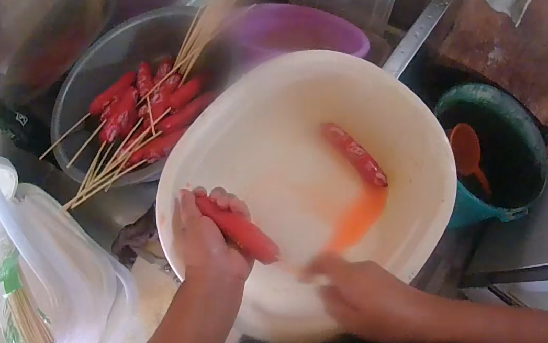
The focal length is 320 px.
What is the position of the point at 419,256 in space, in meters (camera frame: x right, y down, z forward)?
(0.166, 0.093, 0.330)

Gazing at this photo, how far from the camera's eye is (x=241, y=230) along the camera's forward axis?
0.319 meters

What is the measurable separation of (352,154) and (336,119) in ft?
0.181

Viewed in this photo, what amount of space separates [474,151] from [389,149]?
2.530 ft

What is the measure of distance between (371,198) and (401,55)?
28.4cm

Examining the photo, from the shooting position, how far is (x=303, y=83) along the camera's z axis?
41.7 centimetres

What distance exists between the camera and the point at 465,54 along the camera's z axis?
896 mm

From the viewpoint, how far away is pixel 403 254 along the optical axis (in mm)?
345

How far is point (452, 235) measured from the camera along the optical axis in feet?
3.813

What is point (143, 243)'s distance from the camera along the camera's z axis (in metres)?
0.447

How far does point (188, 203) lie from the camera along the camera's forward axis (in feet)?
1.125

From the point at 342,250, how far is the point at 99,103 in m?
0.456

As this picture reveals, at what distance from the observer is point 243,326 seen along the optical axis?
0.318 m

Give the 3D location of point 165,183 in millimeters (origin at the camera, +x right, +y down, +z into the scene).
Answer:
(-126, 11, 362)

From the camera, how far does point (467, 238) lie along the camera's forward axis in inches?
44.76

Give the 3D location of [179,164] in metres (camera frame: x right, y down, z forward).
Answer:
(-0.111, -0.011, 0.369)

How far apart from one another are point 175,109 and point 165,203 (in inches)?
6.83
